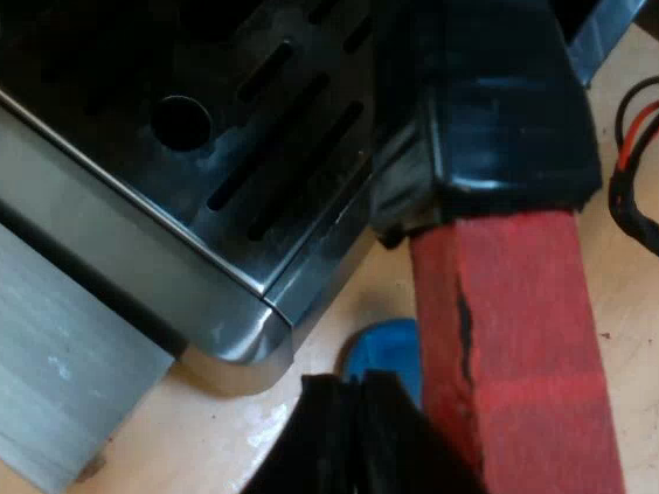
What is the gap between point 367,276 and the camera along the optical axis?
0.970 ft

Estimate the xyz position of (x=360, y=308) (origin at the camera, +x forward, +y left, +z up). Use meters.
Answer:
(0.291, -0.013, -0.026)

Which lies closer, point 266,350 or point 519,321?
point 519,321

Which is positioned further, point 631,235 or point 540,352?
point 631,235

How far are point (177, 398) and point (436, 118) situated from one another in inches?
7.53

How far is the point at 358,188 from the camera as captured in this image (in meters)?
0.24

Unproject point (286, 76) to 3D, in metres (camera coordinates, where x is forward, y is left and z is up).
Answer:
(0.247, 0.015, 0.059)

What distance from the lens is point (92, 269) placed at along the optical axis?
215 millimetres

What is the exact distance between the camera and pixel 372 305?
29.3 centimetres

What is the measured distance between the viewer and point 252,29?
9.79 inches

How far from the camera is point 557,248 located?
9.9 cm

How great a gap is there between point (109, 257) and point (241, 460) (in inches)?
3.72

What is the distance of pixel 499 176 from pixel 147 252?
0.15m

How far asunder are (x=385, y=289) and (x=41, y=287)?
139 mm

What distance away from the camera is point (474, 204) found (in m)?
0.10

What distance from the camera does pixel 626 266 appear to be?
33.7 centimetres

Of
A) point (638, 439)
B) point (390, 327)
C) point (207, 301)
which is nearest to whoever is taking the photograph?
point (207, 301)
